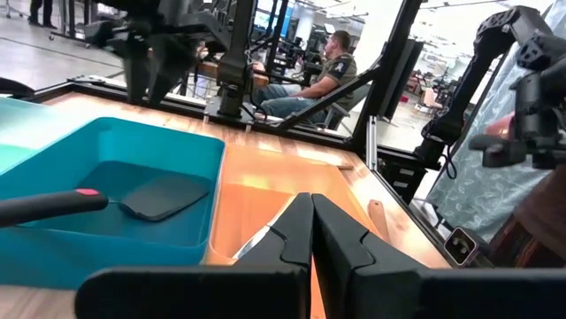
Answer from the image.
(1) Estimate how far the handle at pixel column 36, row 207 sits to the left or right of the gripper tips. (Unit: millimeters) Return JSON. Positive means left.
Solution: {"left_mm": 200}
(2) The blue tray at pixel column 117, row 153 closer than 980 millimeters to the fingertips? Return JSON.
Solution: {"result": true}
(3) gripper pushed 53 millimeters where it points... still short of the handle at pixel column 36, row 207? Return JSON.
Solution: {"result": true}
